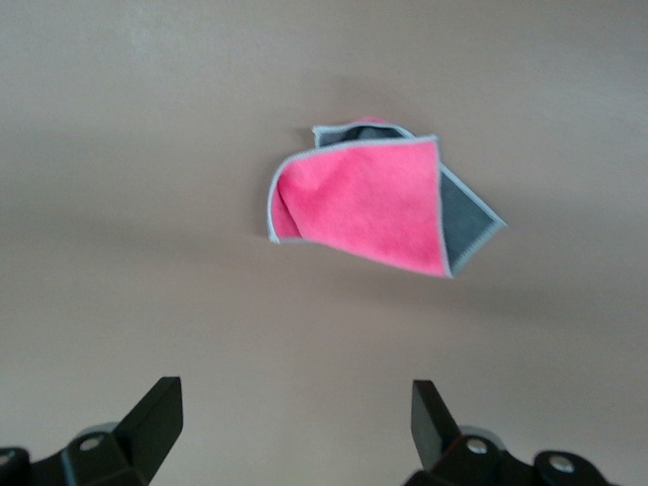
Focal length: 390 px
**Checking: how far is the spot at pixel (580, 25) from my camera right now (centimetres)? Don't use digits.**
Thirty-four centimetres.

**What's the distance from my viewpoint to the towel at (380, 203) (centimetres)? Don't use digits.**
Thirty-nine centimetres.

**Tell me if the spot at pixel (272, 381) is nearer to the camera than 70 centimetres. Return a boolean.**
True

